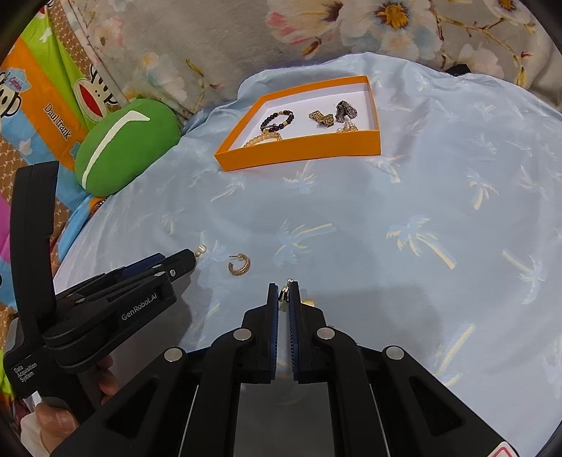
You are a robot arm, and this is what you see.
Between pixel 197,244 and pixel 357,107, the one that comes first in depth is pixel 197,244.
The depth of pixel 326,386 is 9.2 cm.
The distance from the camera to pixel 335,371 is 5.8 cm.
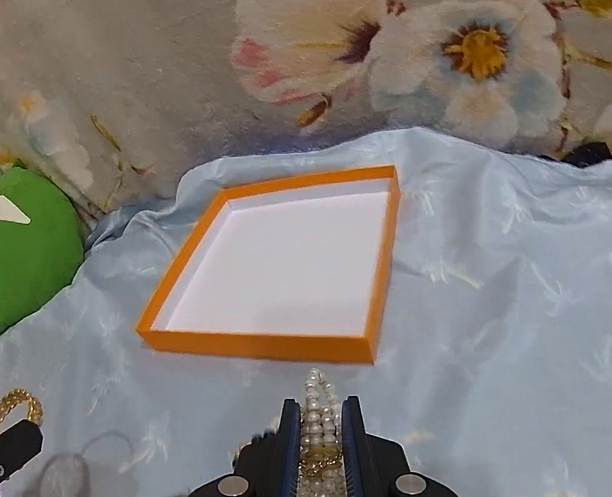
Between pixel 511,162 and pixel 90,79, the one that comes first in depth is pixel 511,162.
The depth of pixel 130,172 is 52.3 cm.
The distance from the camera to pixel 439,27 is 32.5 cm.
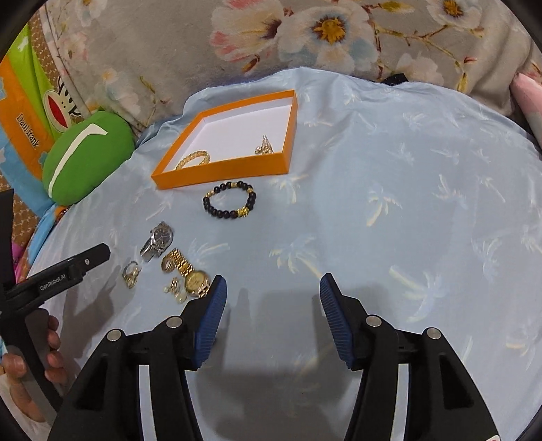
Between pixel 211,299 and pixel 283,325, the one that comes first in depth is pixel 211,299.
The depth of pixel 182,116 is 45.5 cm.
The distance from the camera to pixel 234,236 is 19.5 cm.
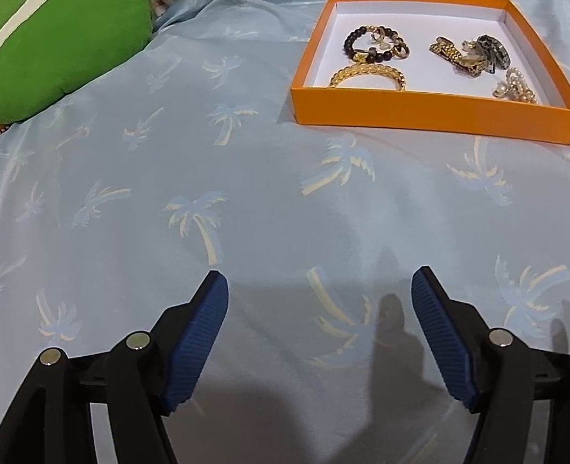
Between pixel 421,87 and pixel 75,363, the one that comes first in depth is pixel 75,363.
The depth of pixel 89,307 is 15.6 cm.
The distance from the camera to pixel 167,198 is 19.7 cm.
